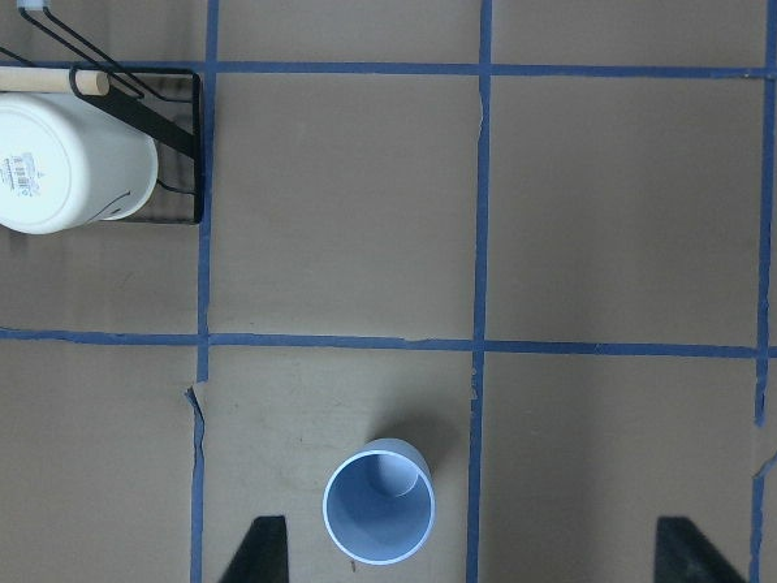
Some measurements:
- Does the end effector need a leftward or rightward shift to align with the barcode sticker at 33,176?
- Left.
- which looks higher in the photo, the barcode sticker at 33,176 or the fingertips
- The barcode sticker at 33,176.
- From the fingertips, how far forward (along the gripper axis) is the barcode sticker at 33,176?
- 231 mm.
